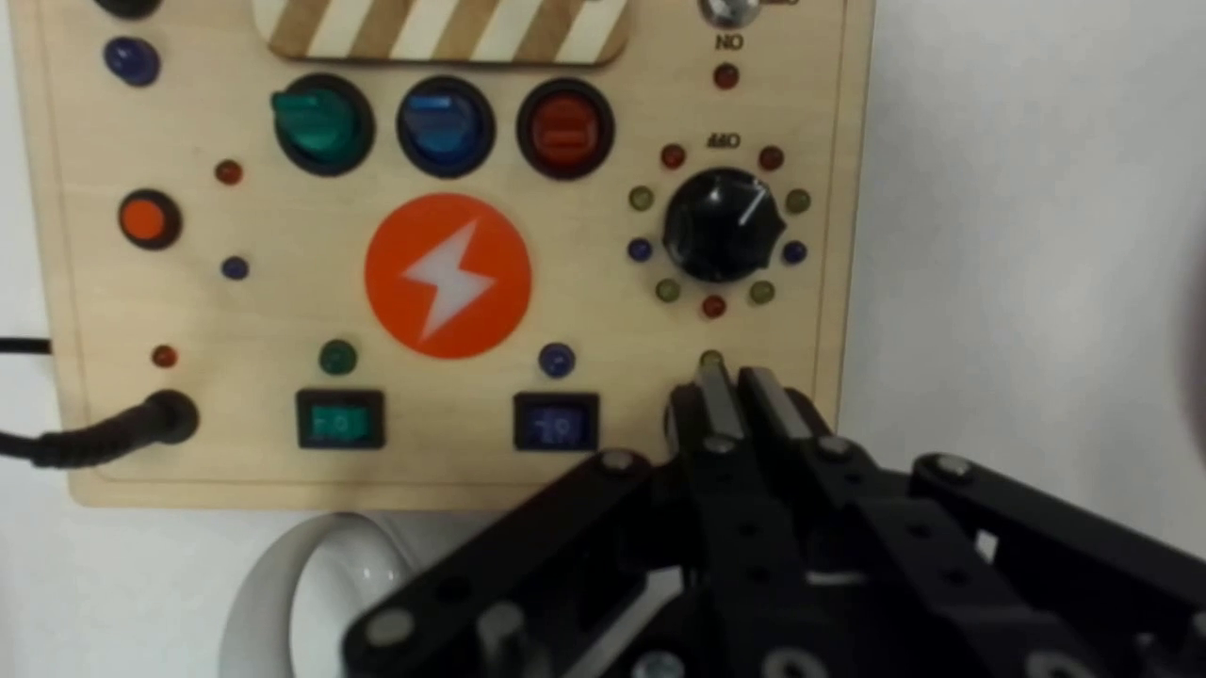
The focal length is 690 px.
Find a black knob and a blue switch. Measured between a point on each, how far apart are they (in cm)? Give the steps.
Black knob: at (724, 223), depth ≈ 15.2 cm
Blue switch: at (558, 421), depth ≈ 17.1 cm
Offset in the image plane ≈ 5.9 cm
Depth offset = 17.1 - 15.2 = 1.9 cm
Total distance = √(offset in the image plane² + depth offset²) = √(5.9² + 1.9²) = 6.2 cm
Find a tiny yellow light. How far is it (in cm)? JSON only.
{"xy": [710, 358], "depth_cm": 16.8}
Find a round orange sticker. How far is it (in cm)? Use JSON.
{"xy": [449, 276], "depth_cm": 16.5}
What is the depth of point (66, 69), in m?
0.157
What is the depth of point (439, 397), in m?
0.171
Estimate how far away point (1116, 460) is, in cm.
20.4
